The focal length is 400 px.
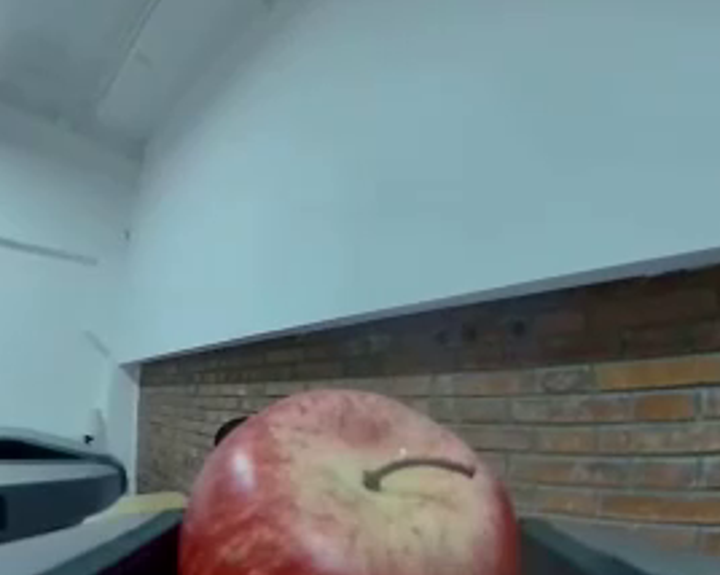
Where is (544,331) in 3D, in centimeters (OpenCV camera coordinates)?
(37.6, 8.7, 78.1)

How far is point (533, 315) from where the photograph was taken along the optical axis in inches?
31.66

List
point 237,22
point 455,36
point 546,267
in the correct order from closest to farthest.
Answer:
point 546,267, point 455,36, point 237,22

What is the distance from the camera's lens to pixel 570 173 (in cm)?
67.4

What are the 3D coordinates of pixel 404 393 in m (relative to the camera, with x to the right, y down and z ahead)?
(0.111, 0.266, 0.989)

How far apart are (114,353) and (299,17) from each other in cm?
214.7

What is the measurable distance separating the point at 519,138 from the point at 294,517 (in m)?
0.844

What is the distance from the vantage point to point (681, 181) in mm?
540

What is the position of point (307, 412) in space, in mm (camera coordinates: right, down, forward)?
(-11, 26, 83)

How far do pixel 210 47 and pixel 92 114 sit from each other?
1051 mm

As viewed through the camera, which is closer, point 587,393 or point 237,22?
point 587,393

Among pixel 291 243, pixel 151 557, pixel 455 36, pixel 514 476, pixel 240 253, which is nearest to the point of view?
pixel 151 557

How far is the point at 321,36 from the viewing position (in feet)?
4.537

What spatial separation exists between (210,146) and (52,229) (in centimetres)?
128.8

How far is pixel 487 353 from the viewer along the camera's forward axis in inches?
33.77

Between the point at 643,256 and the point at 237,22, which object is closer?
the point at 643,256

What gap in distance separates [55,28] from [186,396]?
2.101m

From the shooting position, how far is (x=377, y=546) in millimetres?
56

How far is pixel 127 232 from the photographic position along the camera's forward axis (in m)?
2.571

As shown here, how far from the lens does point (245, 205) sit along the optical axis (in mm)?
1463

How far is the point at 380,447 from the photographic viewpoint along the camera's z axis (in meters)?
0.076

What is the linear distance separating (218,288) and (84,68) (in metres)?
1.793

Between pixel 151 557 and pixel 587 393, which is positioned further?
pixel 587 393
